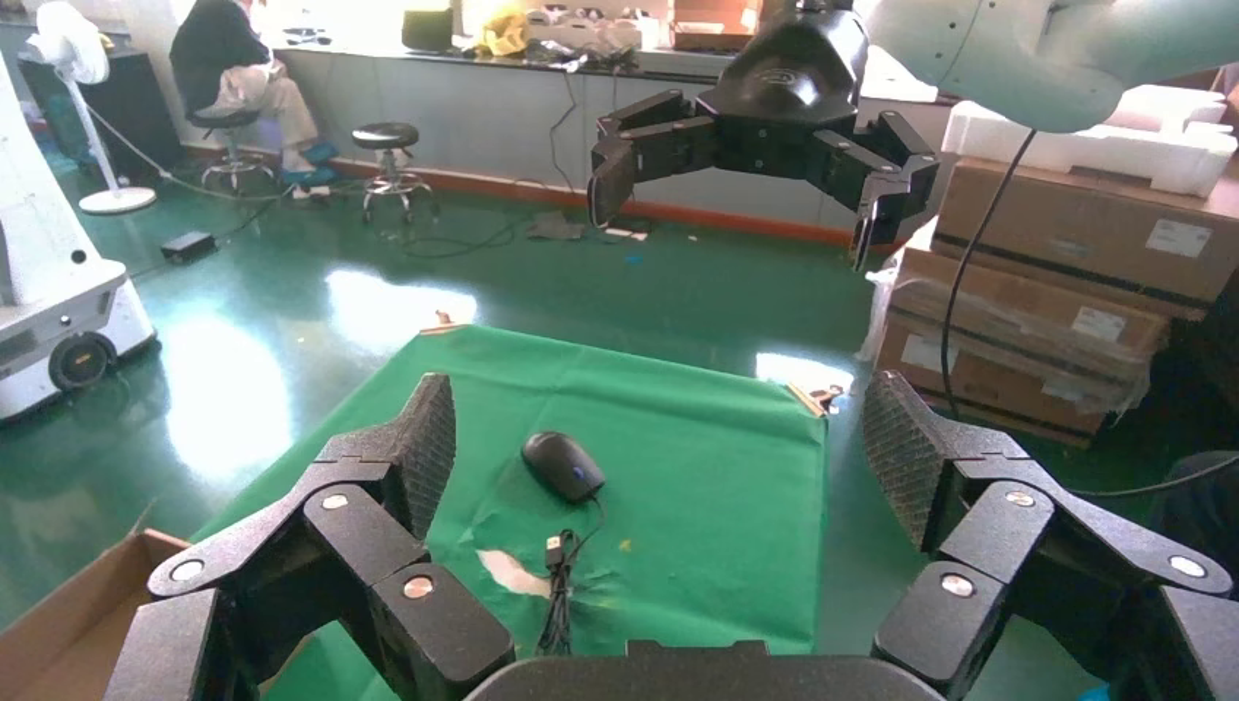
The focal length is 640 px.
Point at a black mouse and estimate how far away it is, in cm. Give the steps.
Location: (563, 465)
Edges: (531, 435), (593, 497)
Apparent size = √((593 − 531)² + (497 − 435)²) = 88 px
True size ≈ 9.6 cm
Depth = focal length × true size / apparent size = 640 × 9.6 / 88 = 69.8 cm
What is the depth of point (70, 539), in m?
1.35
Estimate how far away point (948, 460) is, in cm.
11.6
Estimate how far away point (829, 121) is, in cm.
28.7
